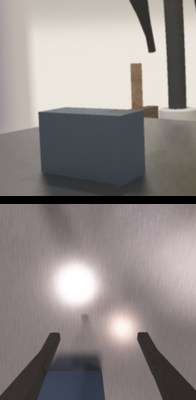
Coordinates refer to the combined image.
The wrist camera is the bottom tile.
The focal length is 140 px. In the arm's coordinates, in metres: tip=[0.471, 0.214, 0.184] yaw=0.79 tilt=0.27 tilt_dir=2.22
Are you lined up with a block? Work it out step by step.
Block: at (72, 386)
Where the gripper would land: (95, 308)
Gap right in the picture: about -0.044 m
Gap up in the picture: about -0.139 m
Picture right, in the arm's axes = (cos(yaw), sin(yaw)) = (cos(0.79), sin(0.79)) = (0.704, 0.710)
Picture up, in the arm's axes = (-sin(yaw), cos(yaw)) = (-0.710, 0.704)
Move = gap right * picture right + gap up * picture up = -0.044 * (0.704, 0.710) + (-0.139) * (-0.710, 0.704) = (0.068, -0.129) m
Goal = tip + move = (0.471, 0.214) + (0.068, -0.129) = (0.539, 0.085) m
Length of the move = sqrt(0.068^2 + (-0.129)^2) = 0.146 m
Lined up (within 0.02 m)? 0.146 >= 0.02, so no
